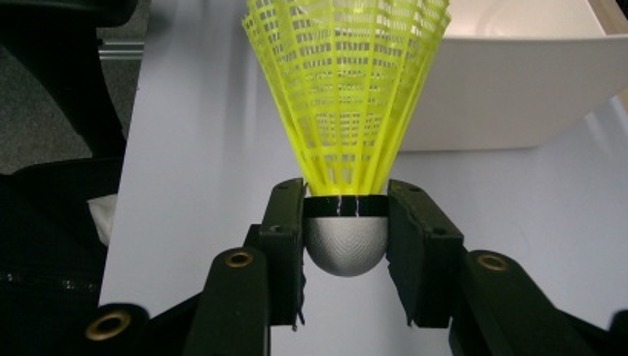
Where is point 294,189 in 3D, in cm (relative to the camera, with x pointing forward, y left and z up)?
(9.6, 0.6, -0.3)

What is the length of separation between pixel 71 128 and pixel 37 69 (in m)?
0.835

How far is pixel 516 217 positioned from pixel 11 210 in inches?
18.41

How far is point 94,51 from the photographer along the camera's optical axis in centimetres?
37.1

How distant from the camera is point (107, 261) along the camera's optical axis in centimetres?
26.2

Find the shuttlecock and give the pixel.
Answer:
[348,112]

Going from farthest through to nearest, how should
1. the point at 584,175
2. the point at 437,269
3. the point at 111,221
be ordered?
the point at 111,221
the point at 584,175
the point at 437,269

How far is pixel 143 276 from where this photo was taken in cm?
25.9

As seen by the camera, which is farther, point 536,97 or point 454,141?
point 454,141

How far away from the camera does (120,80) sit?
1154 millimetres

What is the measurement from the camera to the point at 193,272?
0.858 ft

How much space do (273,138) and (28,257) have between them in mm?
247

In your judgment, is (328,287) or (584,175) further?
(584,175)

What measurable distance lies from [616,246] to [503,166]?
112 mm

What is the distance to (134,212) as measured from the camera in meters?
0.279

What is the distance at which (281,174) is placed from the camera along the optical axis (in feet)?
0.985

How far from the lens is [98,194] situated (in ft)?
1.515

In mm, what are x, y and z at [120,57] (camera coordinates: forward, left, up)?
(1197, 701, 435)

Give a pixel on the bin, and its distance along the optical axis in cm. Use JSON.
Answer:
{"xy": [539, 82], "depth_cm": 21.6}
